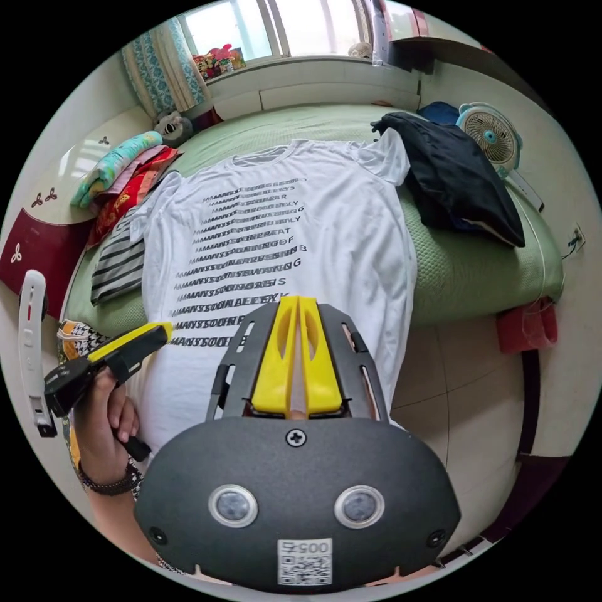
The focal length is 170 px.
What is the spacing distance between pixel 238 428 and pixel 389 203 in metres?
0.34

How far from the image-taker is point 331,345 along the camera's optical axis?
0.08 metres

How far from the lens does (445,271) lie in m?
0.20

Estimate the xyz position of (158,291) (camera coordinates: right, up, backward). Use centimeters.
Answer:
(-27.5, 2.7, -26.6)

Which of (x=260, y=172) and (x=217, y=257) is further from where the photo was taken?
(x=260, y=172)

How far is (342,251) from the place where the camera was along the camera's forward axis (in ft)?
0.76

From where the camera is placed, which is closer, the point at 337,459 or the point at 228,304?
the point at 337,459

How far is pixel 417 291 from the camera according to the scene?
0.21m

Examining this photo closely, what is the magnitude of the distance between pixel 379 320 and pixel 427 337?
1.854ft

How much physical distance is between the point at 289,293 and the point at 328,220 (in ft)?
0.44

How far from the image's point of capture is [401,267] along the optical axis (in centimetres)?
21.7

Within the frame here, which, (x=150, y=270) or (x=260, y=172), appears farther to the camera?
(x=260, y=172)

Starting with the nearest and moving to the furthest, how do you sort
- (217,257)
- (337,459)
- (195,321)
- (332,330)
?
1. (337,459)
2. (332,330)
3. (195,321)
4. (217,257)

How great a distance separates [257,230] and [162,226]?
0.26 meters

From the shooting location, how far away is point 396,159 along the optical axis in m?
0.24

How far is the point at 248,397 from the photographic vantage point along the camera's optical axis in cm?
6.0

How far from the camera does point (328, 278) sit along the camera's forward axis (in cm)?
21.7

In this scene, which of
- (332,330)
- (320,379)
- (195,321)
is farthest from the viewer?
(195,321)

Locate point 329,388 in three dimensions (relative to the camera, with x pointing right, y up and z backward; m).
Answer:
(0.011, -0.033, -0.065)

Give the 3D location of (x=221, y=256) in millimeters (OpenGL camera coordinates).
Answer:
(-131, 78, -260)

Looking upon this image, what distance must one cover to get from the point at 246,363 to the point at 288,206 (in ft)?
0.93

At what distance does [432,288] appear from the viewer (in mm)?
211

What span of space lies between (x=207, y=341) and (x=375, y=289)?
0.23m
